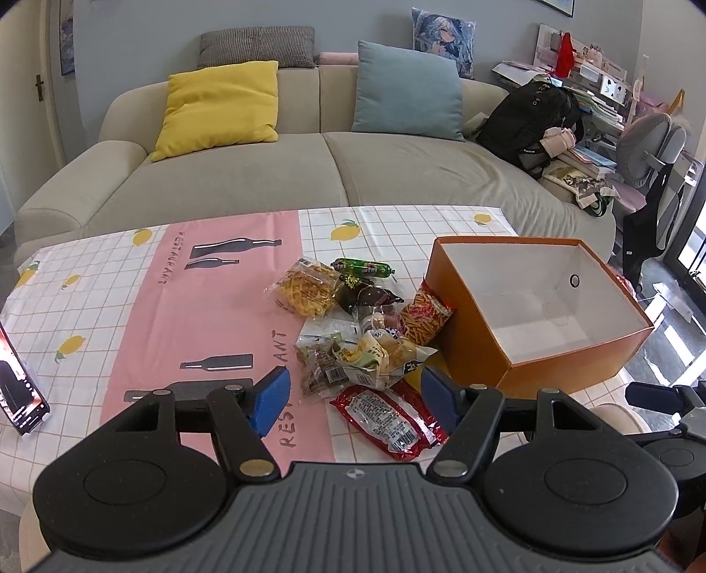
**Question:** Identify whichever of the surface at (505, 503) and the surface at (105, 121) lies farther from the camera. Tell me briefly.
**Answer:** The surface at (105, 121) is the more distant one.

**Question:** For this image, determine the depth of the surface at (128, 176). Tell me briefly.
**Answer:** Somewhere near 908 millimetres.

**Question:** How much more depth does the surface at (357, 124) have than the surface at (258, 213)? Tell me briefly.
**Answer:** 461 millimetres more distance.

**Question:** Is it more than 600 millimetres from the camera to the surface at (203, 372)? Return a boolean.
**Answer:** False

